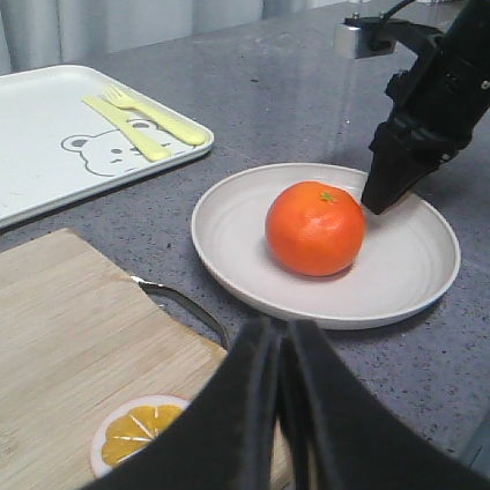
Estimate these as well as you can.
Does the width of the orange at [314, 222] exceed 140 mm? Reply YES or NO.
NO
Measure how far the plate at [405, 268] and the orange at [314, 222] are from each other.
Just about 89 mm.
